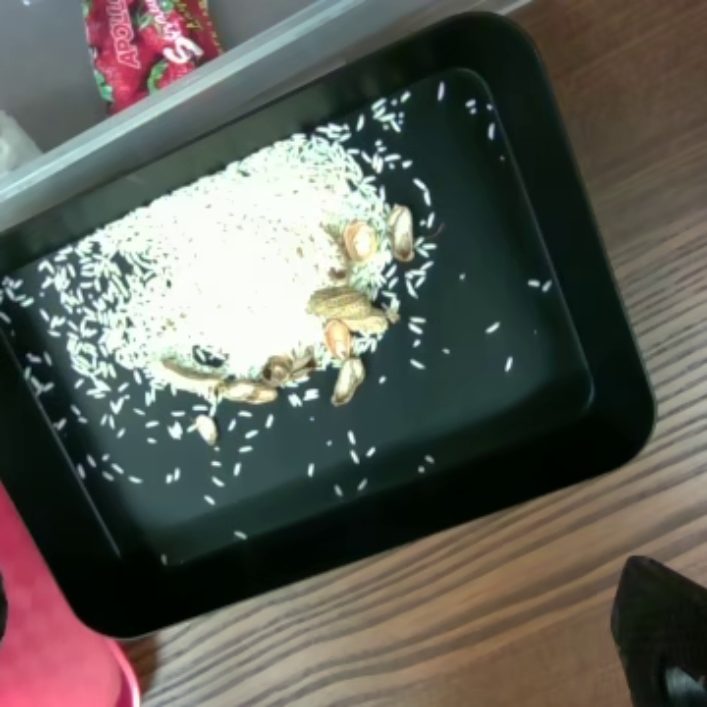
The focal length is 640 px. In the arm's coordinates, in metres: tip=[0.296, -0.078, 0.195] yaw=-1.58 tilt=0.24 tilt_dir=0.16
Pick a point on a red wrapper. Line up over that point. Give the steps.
Red wrapper: pixel (150, 36)
Going straight down, the gripper lands at: (327, 344)
Error right in the image ≈ -0.074 m
Error up in the image ≈ 0.128 m
Image right, in the arm's axes = (cos(yaw), sin(yaw)) = (cos(-1.58), sin(-1.58)) = (-0.009, -1.000)
Image up, in the arm's axes = (-sin(yaw), cos(yaw)) = (1.000, -0.009)
Move = error right × image right + error up × image up = -0.074 × (-0.009, -1.000) + 0.128 × (1.000, -0.009) = (0.129, 0.073) m
Target = tip + move = (0.296, -0.078) + (0.129, 0.073) = (0.425, -0.005) m
Distance to move = √(0.129² + 0.073²) = 0.148 m
Lined up before moving (within 0.02 m)? 0.148 ≥ 0.02, so no
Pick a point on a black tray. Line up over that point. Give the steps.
Black tray: pixel (525, 431)
Going straight down, the gripper lands at: (327, 344)
Error right in the image ≈ 0.093 m
Error up in the image ≈ -0.040 m
Image right, in the arm's axes = (cos(yaw), sin(yaw)) = (cos(-1.58), sin(-1.58)) = (-0.009, -1.000)
Image up, in the arm's axes = (-sin(yaw), cos(yaw)) = (1.000, -0.009)
Move = error right × image right + error up × image up = 0.093 × (-0.009, -1.000) + (-0.040) × (1.000, -0.009) = (-0.041, -0.093) m
Target = tip + move = (0.296, -0.078) + (-0.041, -0.093) = (0.255, -0.171) m
Distance to move = √((-0.041)² + (-0.093)²) = 0.102 m
Lined up before moving (within 0.02 m)? 0.102 ≥ 0.02, so no
